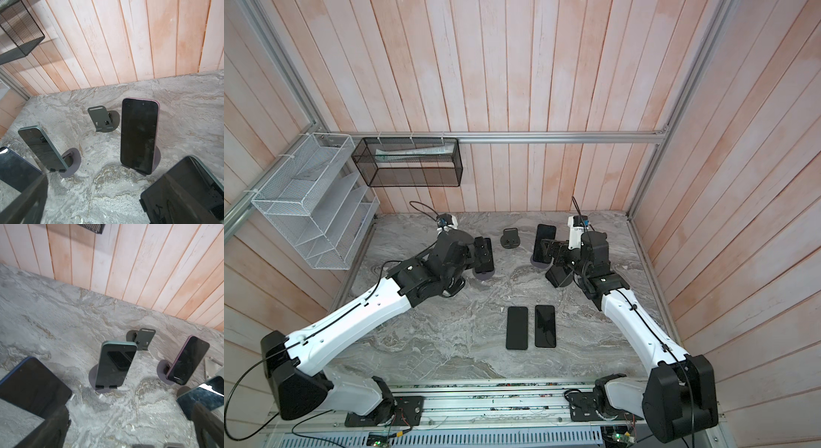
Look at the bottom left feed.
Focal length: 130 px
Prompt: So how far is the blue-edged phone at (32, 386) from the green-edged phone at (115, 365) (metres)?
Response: ~0.157 metres

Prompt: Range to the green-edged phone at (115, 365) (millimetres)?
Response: ~274 millimetres

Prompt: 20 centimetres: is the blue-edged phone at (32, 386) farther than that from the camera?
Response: yes

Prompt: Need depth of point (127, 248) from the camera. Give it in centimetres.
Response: ~41.9 centimetres

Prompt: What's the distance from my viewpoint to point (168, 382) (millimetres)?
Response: ~410 millimetres

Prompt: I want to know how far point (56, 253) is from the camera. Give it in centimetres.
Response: ~47.1 centimetres

